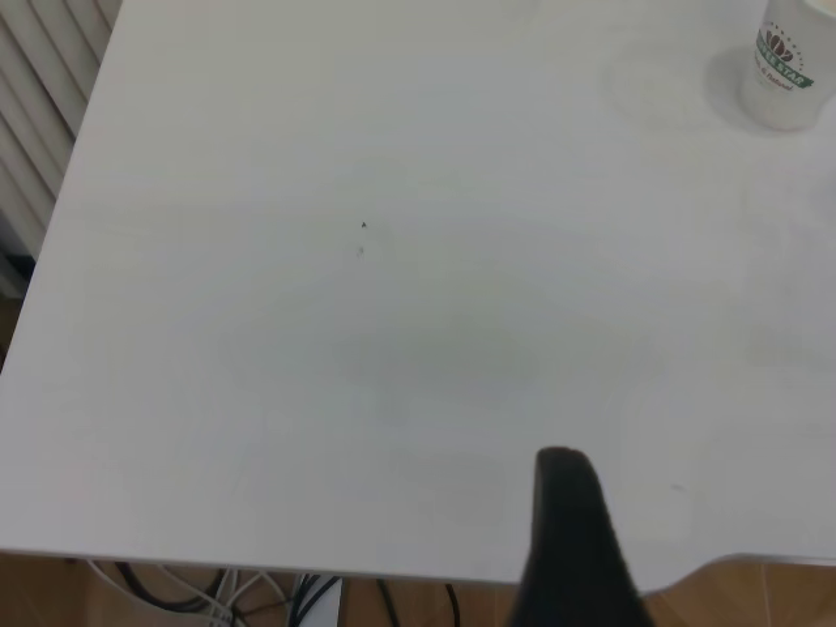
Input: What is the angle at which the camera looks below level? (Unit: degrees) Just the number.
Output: 64
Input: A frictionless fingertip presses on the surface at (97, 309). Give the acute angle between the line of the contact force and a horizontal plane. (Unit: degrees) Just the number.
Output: 90
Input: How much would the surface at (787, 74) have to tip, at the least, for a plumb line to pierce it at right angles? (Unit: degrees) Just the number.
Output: 83
